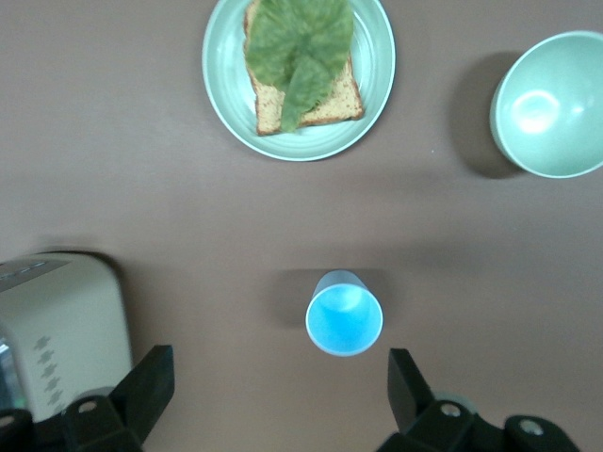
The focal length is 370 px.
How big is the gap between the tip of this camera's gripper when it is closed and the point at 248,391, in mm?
354

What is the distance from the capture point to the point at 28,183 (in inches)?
17.02

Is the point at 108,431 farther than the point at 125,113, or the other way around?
the point at 125,113

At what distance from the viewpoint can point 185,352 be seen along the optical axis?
471 mm

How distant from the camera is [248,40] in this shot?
0.374m

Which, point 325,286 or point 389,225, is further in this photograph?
point 389,225

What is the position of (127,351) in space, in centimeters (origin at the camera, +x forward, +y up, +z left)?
(44.9, -15.1, 21.9)

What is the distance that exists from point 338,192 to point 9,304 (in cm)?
32.9

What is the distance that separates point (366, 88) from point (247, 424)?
0.449 metres

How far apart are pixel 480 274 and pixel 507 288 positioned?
0.038 metres

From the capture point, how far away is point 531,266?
43.4 centimetres

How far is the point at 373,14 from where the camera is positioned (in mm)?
370

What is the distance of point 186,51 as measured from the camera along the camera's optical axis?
0.398 meters

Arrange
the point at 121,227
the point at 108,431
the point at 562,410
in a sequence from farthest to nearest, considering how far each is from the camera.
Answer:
the point at 562,410, the point at 121,227, the point at 108,431

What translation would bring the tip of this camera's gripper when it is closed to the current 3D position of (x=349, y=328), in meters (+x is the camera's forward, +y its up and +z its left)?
(0.250, -0.049, -0.061)

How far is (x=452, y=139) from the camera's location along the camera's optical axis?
409 mm

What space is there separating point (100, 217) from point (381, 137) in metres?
0.345

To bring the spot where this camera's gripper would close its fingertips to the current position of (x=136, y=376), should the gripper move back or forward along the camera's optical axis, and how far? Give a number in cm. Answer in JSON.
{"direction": "back", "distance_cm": 4.1}

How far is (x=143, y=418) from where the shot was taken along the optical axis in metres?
0.123

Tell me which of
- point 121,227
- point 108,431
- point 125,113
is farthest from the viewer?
point 121,227

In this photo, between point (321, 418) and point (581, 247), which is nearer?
point (581, 247)

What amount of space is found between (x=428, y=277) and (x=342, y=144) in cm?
19.1

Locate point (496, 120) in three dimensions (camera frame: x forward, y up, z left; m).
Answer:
(0.354, 0.107, -0.187)

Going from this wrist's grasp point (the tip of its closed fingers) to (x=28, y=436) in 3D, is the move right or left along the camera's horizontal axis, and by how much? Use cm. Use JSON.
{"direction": "left", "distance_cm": 6.4}

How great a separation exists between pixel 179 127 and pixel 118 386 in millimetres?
351

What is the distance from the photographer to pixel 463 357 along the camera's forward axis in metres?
0.459

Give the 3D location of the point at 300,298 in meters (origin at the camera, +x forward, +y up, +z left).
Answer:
(0.451, -0.084, 0.005)
